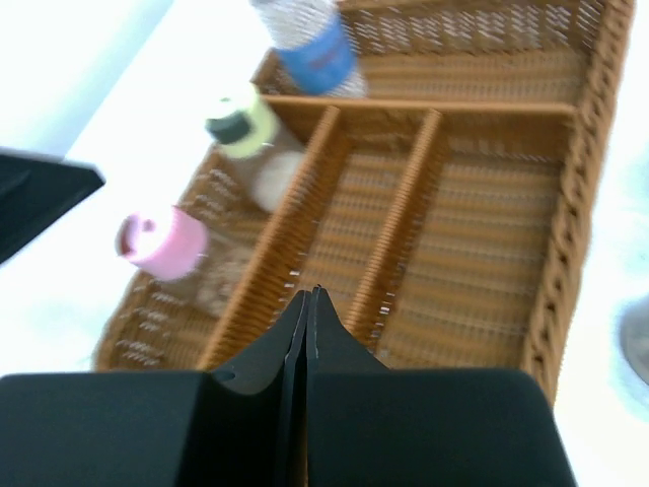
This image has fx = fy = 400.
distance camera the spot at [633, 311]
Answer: 22.7 centimeters.
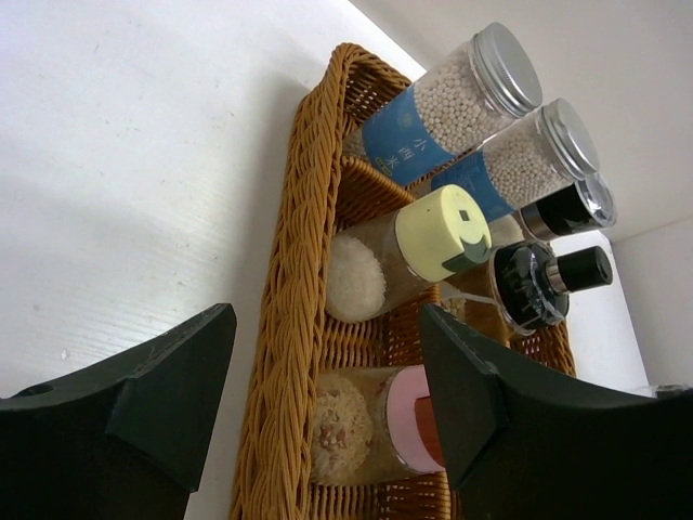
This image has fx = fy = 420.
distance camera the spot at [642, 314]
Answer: 79.5 centimeters.
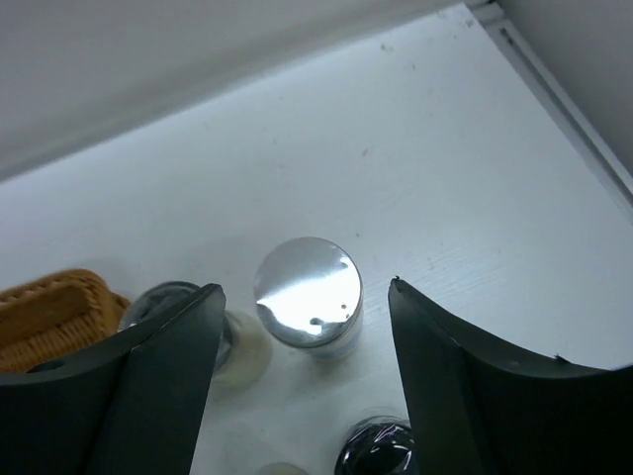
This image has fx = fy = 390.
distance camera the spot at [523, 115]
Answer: 39.7 centimeters.
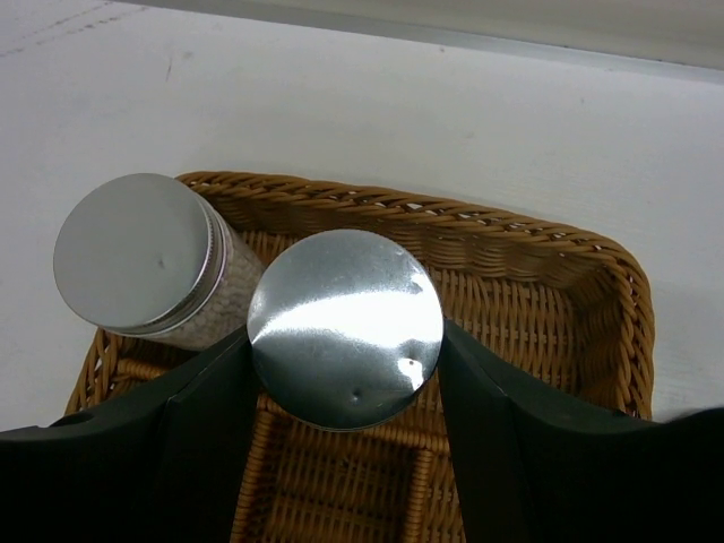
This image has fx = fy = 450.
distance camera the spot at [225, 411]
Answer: 10.6 centimeters.
